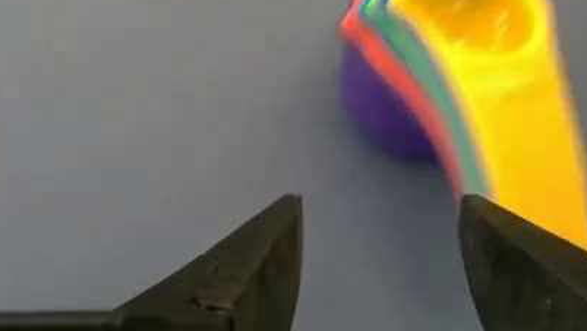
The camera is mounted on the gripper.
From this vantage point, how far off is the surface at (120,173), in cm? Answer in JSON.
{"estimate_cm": 20.0}
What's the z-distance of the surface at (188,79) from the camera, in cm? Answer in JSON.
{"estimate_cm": 21.9}
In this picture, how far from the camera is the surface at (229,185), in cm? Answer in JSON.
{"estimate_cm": 20.1}
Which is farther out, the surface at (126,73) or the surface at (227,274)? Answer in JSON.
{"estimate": "surface at (126,73)"}
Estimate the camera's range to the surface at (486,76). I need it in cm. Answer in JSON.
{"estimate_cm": 14.3}
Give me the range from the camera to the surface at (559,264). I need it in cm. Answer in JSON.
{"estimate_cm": 6.9}
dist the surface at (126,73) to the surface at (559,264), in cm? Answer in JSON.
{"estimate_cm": 19.7}
